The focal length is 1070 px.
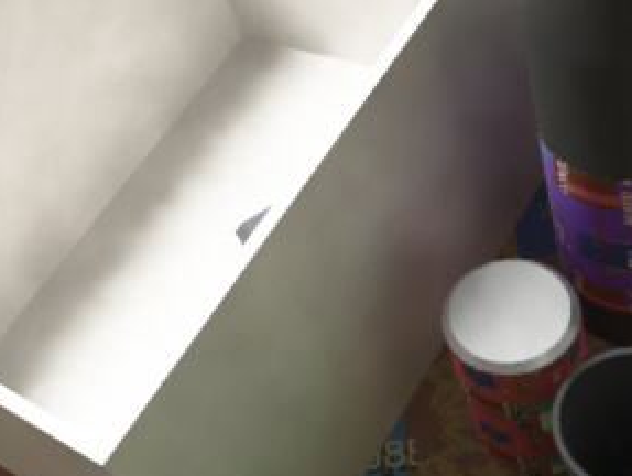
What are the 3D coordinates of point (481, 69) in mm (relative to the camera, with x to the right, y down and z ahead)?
(90, -93, 594)

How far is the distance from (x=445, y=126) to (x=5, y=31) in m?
0.299

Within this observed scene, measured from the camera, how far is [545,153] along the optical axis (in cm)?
54.6

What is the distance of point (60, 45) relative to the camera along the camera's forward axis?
2.376 ft

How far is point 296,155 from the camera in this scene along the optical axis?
0.792 m

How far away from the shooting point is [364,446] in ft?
2.028

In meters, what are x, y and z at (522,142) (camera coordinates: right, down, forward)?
(0.128, -0.060, 0.675)

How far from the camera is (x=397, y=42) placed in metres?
0.517

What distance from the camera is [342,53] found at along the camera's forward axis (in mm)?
831

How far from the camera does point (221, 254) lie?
0.754 m

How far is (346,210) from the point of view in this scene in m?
0.518
